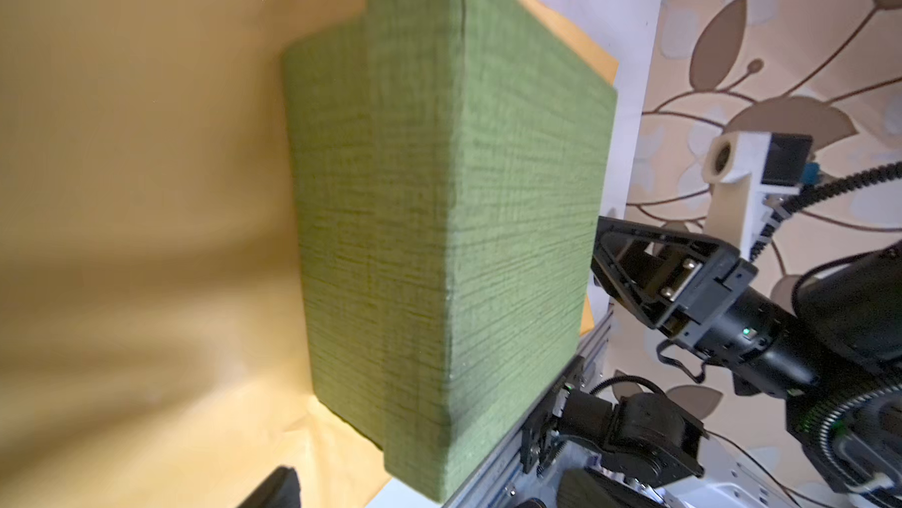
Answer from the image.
<question>Guess how far the box at column 446, row 232 is from the lens. Measure in millimeters. Just the number.</question>
<answer>80</answer>
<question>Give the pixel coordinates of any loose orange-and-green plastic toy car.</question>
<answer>not in the image</answer>
